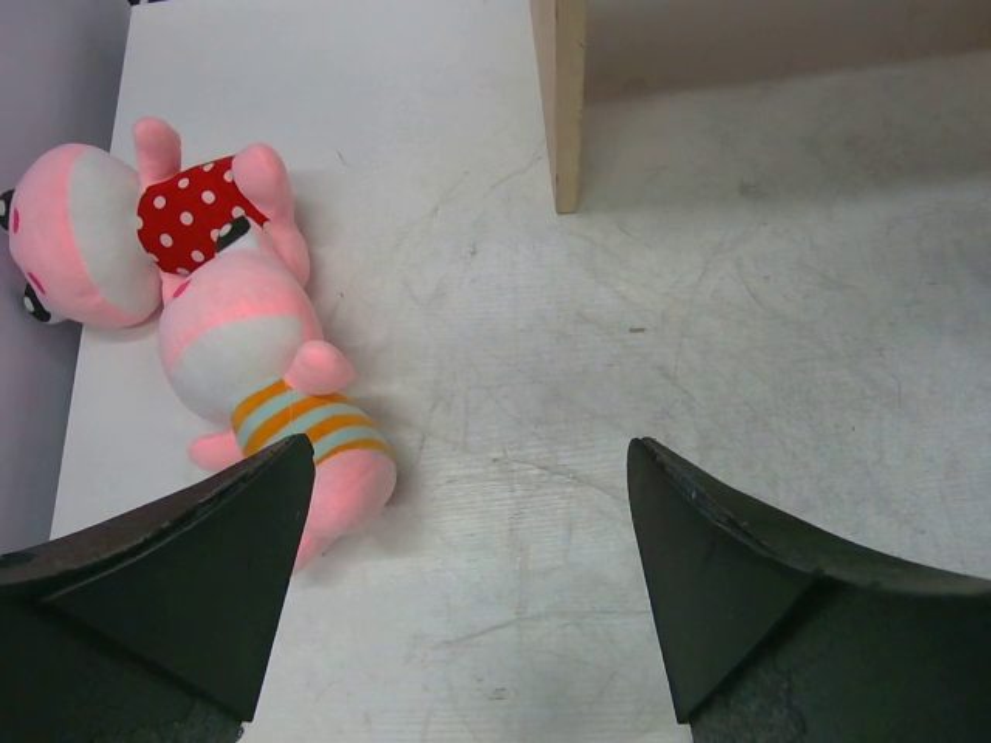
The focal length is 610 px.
<question>how far sideways is the striped doll @ (264, 372) from the tool tip
In m, please.</question>
<answer>0.117m to the left to line up with the striped doll @ (264, 372).</answer>
<question>Should you shift left or right to be lined up with the polka-dot doll @ (140, 232)?</question>
<answer>The polka-dot doll @ (140, 232)? left.</answer>
<question>What distance separates the striped doll @ (264, 372) from the camera? In m, please.</question>
<answer>It's roughly 0.321m from the lens.</answer>
<question>How far in front of the end effector tip, along its axis, is the polka-dot doll @ (140, 232)? In m, please.</question>
<answer>It's 0.228m.</answer>
